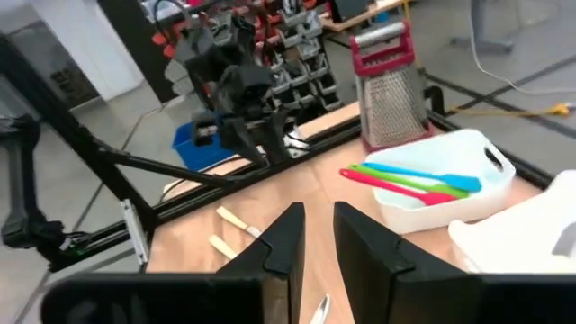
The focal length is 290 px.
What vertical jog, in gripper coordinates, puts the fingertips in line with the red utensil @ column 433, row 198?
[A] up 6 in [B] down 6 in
[B] down 6 in
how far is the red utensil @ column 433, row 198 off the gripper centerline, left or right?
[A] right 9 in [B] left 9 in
[A] right 9 in
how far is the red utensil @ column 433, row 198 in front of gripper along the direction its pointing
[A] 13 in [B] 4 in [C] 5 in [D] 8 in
[A] 13 in
